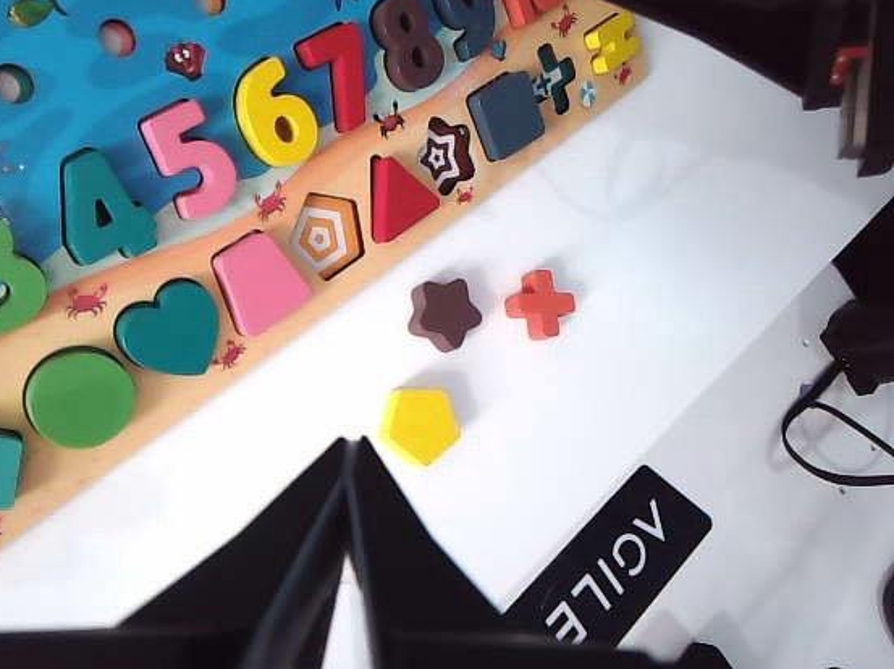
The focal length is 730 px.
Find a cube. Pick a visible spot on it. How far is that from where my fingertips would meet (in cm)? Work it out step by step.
Where the fingertips would meet: pixel (358, 459), depth ≈ 13.7 cm
Cube: pixel (514, 117), depth ≈ 35.4 cm
Ahead = object depth - fingertip depth = 35.4 - 13.7 = 21.7 cm
Right of the fingertips ≈ 6.7 cm
Down from the fingertips ≈ -13.4 cm
Distance = √(ahead² + right² + down²) = √(21.7² + 6.7² + (-13.4)²) = 26.4 cm
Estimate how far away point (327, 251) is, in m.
0.313
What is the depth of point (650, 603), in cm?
42.6
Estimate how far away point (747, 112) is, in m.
0.461
